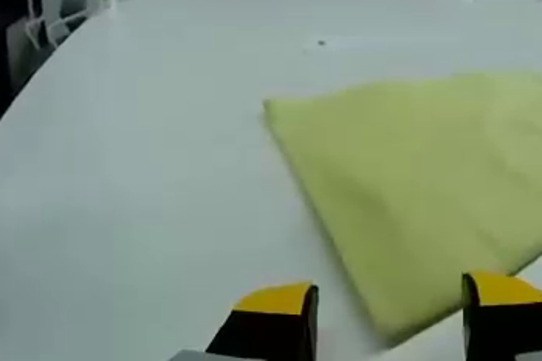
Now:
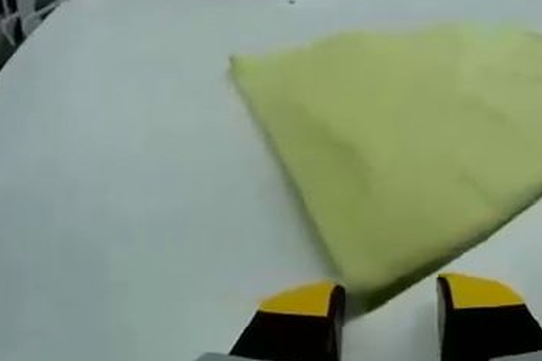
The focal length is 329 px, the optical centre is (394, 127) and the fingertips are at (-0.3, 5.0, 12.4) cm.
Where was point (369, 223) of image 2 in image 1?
[396, 271]
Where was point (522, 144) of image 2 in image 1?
[537, 198]
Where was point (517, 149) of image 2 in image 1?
[532, 202]
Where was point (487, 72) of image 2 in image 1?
[507, 123]
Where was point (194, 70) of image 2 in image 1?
[227, 111]
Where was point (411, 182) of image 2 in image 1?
[434, 232]
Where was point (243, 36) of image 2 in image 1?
[272, 77]
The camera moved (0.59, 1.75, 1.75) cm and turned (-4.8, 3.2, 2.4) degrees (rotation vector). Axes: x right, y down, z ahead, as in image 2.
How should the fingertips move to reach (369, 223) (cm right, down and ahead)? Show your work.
In image 1: (396, 271)
Lens distortion: too large to triangulate
Depth by eye ≈ 14.4 cm
Right of the camera = (x - centre x) · depth / focal length = (369 - 394) · 14.4 / 329 = -1.1 cm
Down from the camera = (y - centre y) · depth / focal length = (223 - 127) · 14.4 / 329 = 4.2 cm
From the fingertips = (right, down, depth) - fingertips = (-1.1, 4.2, 14.4) - (-0.3, 5.0, 12.4) = (-0.8, -0.8, 2.0) cm
Would the fingertips close on that exact spot? no
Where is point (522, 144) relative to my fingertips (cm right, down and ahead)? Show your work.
In image 1: (537, 198)
Lens distortion: too large to triangulate
Depth by eye ≈ 21.2 cm
Right of the camera ≈ 8.7 cm
Down from the camera ≈ 1.2 cm
From the fingertips = (right, down, depth) - fingertips = (8.7, 1.2, 21.2) - (-0.3, 5.0, 12.4) = (9.0, -3.8, 8.8) cm
Would the fingertips close on that exact spot? no
